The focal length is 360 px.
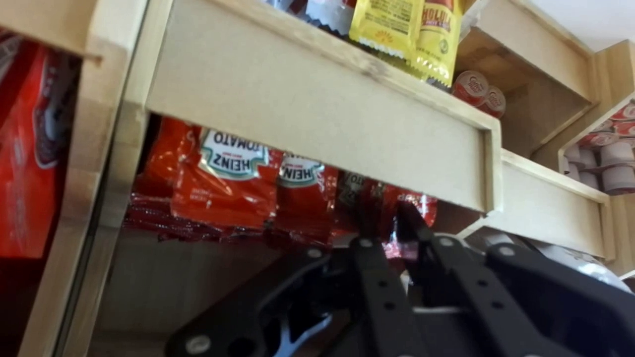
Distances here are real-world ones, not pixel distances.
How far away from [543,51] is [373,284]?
0.257 meters

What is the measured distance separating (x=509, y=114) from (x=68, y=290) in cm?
36.8

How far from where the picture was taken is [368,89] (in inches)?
5.79

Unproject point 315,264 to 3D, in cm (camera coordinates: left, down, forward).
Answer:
(0.1, 2.6, 11.3)

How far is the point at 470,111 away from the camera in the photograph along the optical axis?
0.176m

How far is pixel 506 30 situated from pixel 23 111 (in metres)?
0.266

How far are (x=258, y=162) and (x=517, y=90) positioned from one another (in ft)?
1.023

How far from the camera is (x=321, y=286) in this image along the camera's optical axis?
0.117 meters

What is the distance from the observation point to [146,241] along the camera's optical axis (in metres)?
0.223

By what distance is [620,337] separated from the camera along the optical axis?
8.7cm

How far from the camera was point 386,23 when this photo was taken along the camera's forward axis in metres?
0.189

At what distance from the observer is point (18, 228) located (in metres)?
0.089

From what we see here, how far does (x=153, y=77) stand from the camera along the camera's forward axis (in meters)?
0.104

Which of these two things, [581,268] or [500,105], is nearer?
[581,268]

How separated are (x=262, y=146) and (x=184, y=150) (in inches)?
1.08

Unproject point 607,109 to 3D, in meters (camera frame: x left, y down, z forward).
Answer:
(-0.226, -0.056, 0.286)

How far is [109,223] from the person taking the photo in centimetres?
13.5

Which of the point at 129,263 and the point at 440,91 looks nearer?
the point at 440,91

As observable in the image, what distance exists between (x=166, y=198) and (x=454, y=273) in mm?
105

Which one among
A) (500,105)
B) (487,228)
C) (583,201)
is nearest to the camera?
(487,228)

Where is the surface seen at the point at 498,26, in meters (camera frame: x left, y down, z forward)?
(-0.118, -0.102, 0.241)

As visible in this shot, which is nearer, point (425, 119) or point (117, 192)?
point (117, 192)

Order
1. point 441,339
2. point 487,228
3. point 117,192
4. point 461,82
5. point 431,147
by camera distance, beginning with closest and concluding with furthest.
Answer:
point 441,339, point 117,192, point 431,147, point 487,228, point 461,82
